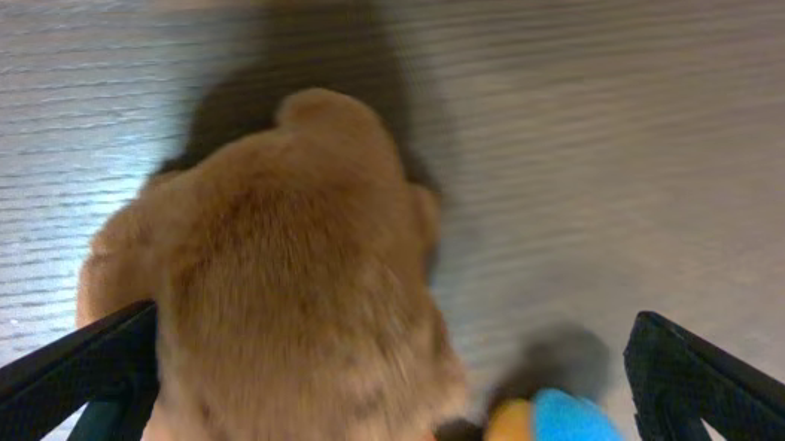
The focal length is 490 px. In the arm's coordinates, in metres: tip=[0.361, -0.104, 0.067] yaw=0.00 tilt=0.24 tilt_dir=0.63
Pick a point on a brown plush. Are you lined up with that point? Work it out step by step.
Brown plush: at (271, 242)
Spot straight below the gripper: (345, 207)
Gap right in the picture ≈ -0.022 m
Gap up in the picture ≈ 0.018 m (as if seen from straight overhead; perspective puts the point's pixel below the landing spot)
Picture right, in the arm's axes = (cos(yaw), sin(yaw)) = (cos(0.00), sin(0.00)) = (1.000, 0.000)
Picture up, in the arm's axes = (-sin(yaw), cos(yaw)) = (0.000, 1.000)
Move = gap right × picture right + gap up × picture up = -0.022 × (1.000, 0.000) + 0.018 × (0.000, 1.000) = (-0.022, 0.018) m
Goal = tip + move = (0.361, -0.104) + (-0.022, 0.018) = (0.339, -0.086) m
Distance to move = √((-0.022)² + 0.018²) = 0.028 m
Lined up (within 0.02 m)? 0.028 ≥ 0.02, so no
